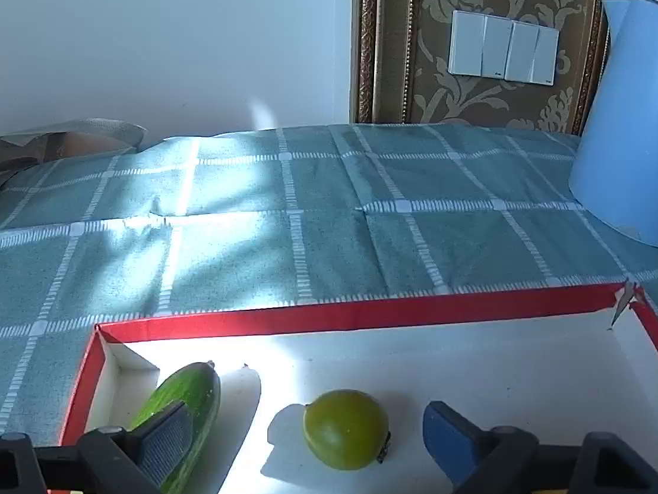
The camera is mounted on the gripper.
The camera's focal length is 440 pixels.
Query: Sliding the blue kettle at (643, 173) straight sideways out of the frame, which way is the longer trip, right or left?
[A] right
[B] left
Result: [B]
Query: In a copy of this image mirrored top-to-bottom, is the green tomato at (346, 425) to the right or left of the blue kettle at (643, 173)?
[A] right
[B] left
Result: [B]
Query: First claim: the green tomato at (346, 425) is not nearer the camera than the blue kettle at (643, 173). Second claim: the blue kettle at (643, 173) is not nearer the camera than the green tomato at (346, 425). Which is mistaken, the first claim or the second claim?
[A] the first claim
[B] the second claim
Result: [A]
